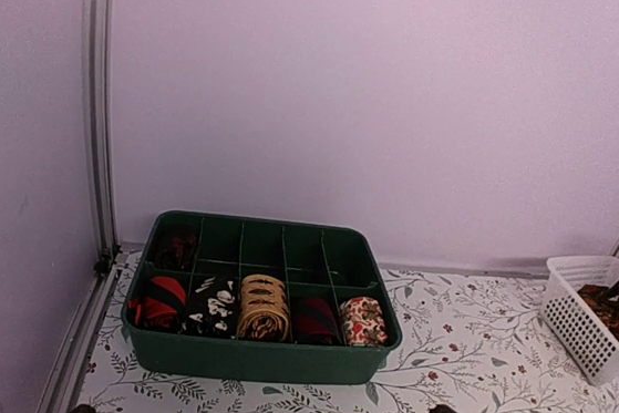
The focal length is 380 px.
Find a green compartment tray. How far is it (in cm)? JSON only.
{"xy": [305, 262], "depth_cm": 57.5}
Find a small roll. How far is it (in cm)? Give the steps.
Location: (262, 320)
Opposite edges: (241, 306), (288, 309)
Size in the image = √((288 − 241)² + (309 − 306)²) = 47 px
True size ≈ 5.3 cm
Distance from the camera = focal length × true size ÷ size in the image = 380 × 5.3 ÷ 47 = 42.9 cm
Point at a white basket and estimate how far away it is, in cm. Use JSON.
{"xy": [580, 326], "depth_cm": 45.1}
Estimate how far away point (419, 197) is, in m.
0.60
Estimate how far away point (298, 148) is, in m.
0.55
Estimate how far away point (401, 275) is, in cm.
62.5
